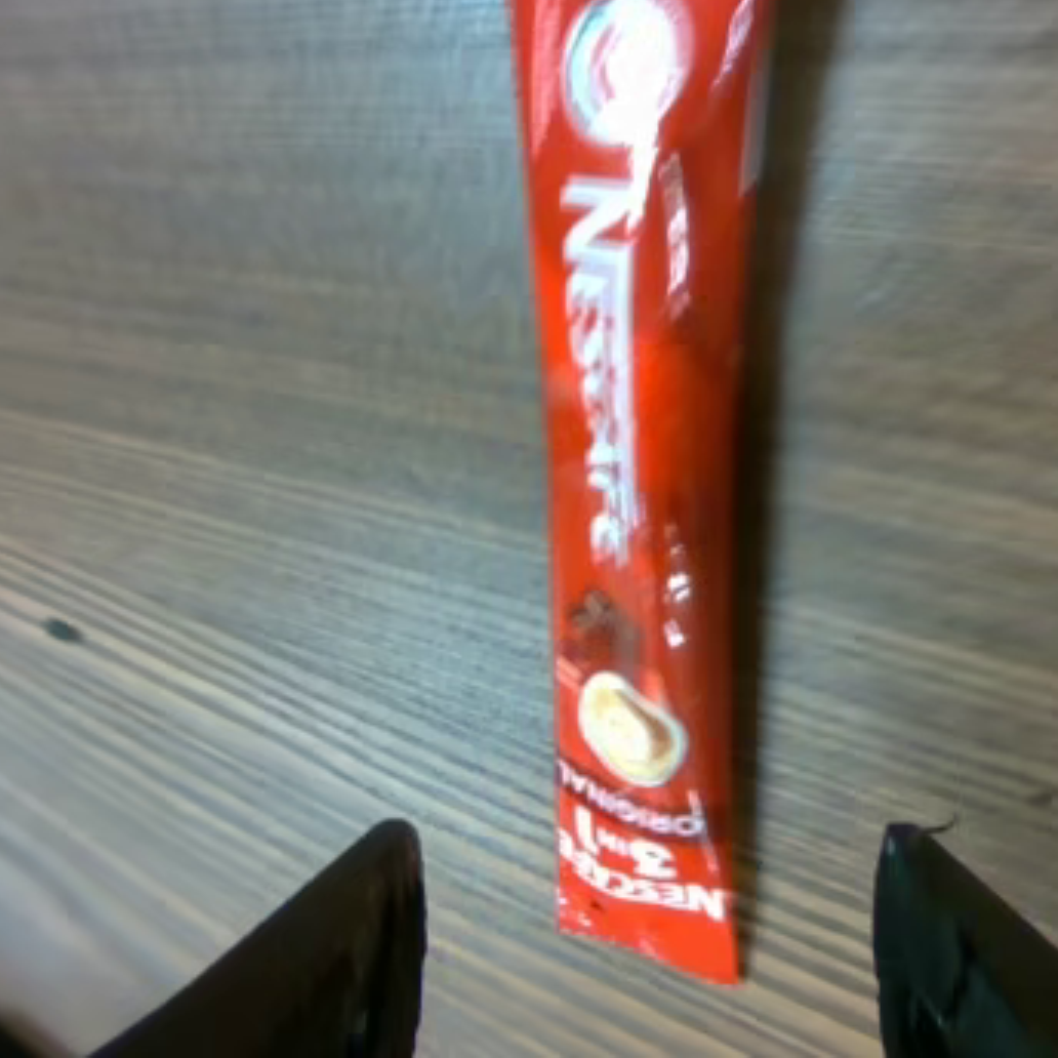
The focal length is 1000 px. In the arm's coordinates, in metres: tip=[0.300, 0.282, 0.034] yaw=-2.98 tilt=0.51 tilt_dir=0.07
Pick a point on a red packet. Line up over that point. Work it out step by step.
Red packet: pixel (641, 23)
Where the gripper would land: (812, 661)
Offset right in the image ≈ -0.019 m
Offset up in the image ≈ 0.076 m
Image right, in the arm's axes = (cos(yaw), sin(yaw)) = (cos(-2.98), sin(-2.98)) = (-0.987, -0.161)
Image up, in the arm's axes = (-sin(yaw), cos(yaw)) = (0.161, -0.987)
Move = offset right · image right + offset up · image up = -0.019 · (-0.987, -0.161) + 0.076 · (0.161, -0.987) = (0.031, -0.072) m
Goal = tip + move = (0.300, 0.282) + (0.031, -0.072) = (0.331, 0.210) m
Distance to move = √(0.031² + (-0.072)²) = 0.078 m
Lined up before the move (within 0.02 m)? 0.078 ≥ 0.02, so no
